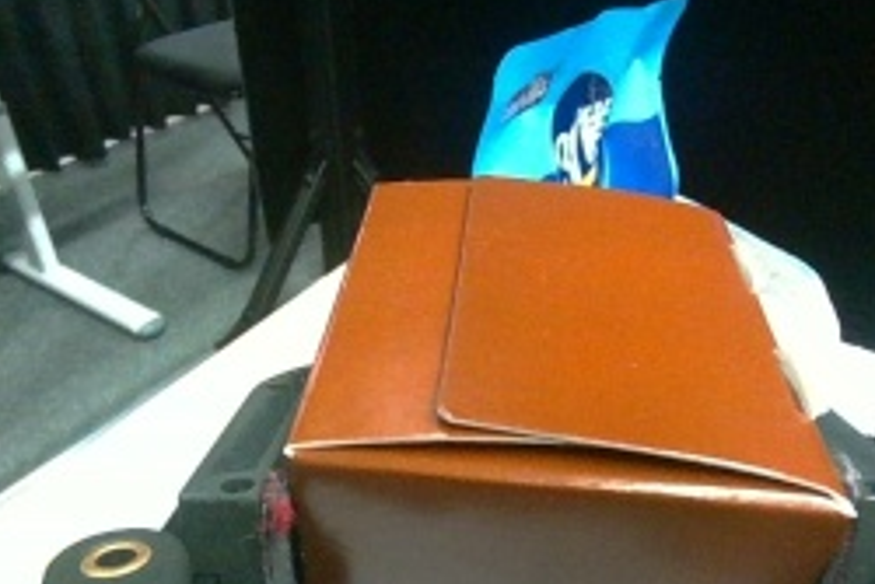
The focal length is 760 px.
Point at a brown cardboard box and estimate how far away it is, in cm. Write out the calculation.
Location: (572, 501)
Edge pixels: (295, 498), (845, 498)
Size in pixels = 845 - 295 = 550 px
True size ≈ 5.3 cm
Distance from the camera = focal length * true size / size in pixels = 760 * 5.3 / 550 = 7.3 cm
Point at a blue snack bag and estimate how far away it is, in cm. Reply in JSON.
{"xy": [572, 127], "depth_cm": 30.4}
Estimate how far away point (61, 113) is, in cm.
214.6
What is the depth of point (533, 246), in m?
0.108
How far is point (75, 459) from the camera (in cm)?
48.0
